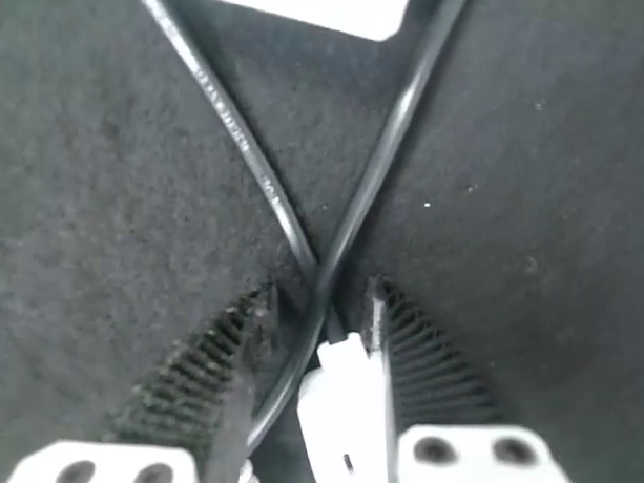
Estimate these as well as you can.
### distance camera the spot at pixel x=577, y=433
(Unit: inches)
5.1 inches

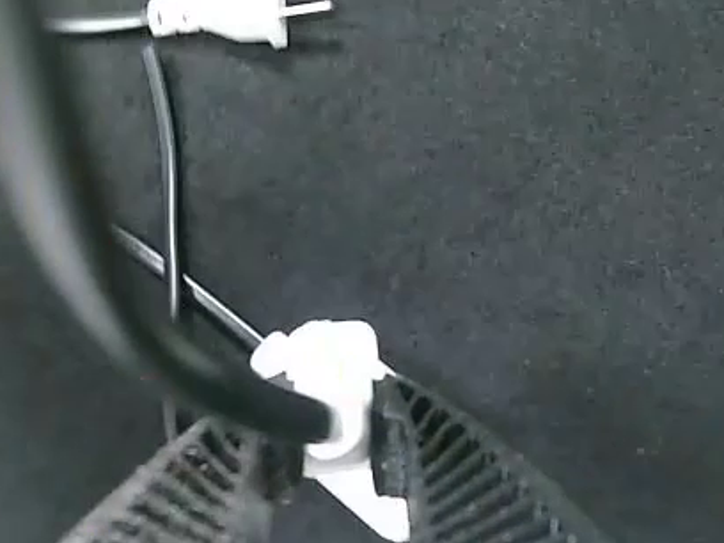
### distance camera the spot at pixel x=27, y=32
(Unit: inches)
2.3 inches

